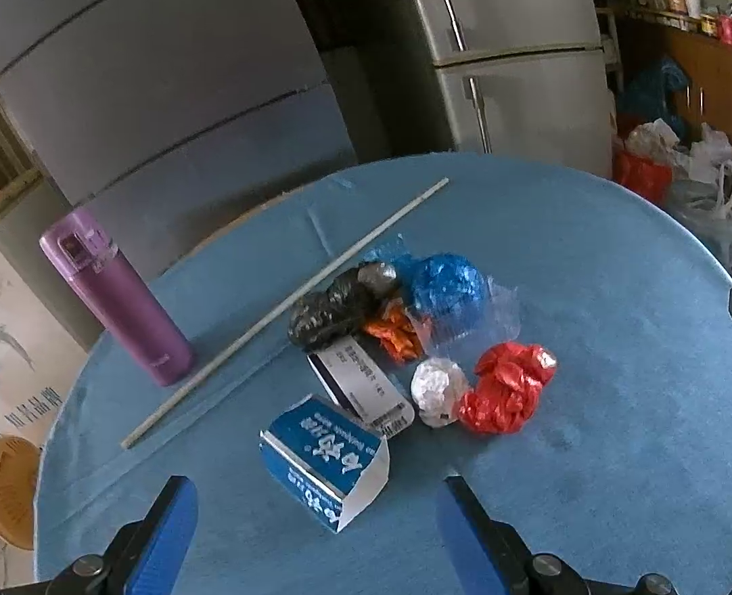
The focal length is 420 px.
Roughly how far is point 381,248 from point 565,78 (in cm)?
76.9

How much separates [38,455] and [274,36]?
1.24 meters

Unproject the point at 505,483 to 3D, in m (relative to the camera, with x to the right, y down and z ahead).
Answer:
(0.102, 0.126, 0.262)

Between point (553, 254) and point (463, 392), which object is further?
point (553, 254)

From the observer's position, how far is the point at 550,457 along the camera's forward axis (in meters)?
0.27

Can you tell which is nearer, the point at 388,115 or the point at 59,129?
the point at 59,129

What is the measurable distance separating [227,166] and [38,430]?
3.326 ft

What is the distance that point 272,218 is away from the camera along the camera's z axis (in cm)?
68.6

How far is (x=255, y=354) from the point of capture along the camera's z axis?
0.43 metres

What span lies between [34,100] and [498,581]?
894mm

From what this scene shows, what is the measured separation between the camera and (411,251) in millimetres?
503

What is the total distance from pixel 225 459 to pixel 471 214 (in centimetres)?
41.9

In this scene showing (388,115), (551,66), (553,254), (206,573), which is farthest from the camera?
(388,115)

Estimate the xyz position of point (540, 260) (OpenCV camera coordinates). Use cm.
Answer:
(19.3, -4.6, 43.4)

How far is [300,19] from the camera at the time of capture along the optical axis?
63.3cm

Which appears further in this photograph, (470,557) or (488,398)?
(488,398)

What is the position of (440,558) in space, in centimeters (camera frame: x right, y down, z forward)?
(5.4, 16.8, 23.1)

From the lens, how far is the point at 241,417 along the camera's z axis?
37.0cm

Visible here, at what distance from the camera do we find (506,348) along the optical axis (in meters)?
0.30

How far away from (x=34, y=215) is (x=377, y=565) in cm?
118.0

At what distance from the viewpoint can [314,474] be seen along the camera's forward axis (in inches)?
10.43

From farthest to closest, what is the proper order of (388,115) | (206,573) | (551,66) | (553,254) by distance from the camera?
(388,115), (551,66), (553,254), (206,573)

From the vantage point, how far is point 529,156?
3.068 ft
